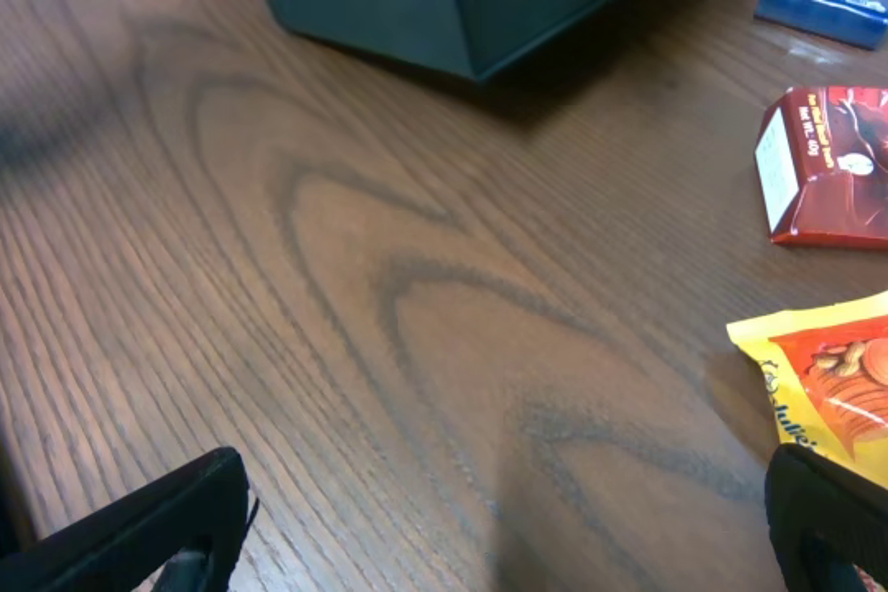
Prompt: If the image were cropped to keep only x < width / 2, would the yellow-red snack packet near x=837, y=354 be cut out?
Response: yes

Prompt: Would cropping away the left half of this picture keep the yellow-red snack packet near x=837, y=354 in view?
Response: yes

